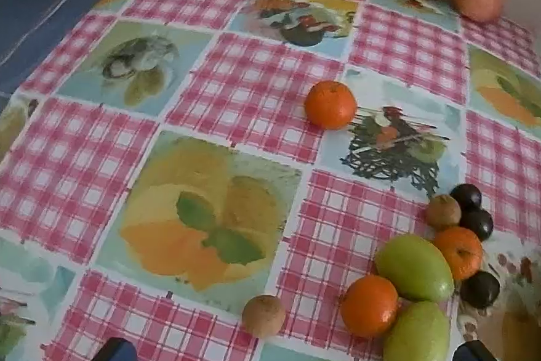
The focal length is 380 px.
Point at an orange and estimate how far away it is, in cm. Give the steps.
Location: (368, 308)
Edge pixels: (355, 335), (384, 278)
Size in the image = sqrt((384 - 355)^2 + (335 - 278)^2) = 64 px
True size: about 3.6 cm
Depth = focal length * true size / size in the image = 380 * 3.6 / 64 = 21.4 cm
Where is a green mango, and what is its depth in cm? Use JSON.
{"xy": [409, 262], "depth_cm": 21.7}
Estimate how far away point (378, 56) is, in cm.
33.2
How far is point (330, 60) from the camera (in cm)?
32.2
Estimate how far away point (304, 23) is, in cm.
33.9
